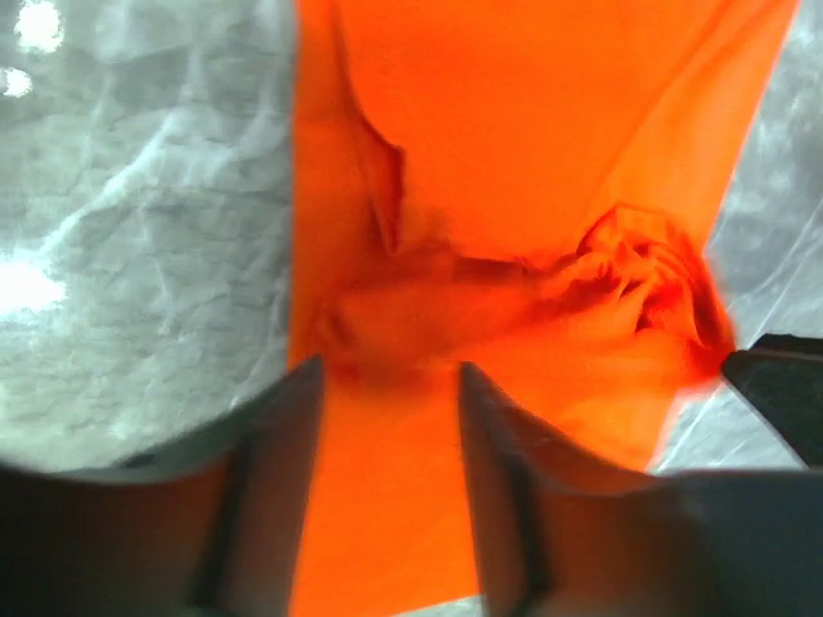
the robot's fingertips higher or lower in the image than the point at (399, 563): higher
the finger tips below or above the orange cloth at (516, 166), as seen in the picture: below
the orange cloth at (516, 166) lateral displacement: right by 4.2 centimeters
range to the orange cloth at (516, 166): 17.5 centimeters
